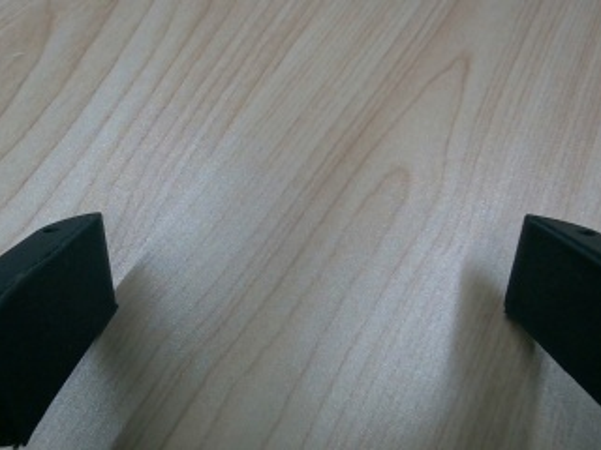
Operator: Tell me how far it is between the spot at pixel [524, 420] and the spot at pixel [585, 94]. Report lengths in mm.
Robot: 98 mm
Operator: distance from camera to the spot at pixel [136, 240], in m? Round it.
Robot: 0.10 m
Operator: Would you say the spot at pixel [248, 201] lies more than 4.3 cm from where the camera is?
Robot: yes
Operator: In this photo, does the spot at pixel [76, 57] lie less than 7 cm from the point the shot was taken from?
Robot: no
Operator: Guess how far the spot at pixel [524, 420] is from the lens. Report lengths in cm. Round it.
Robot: 9 cm
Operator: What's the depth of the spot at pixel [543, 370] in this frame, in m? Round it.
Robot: 0.09 m
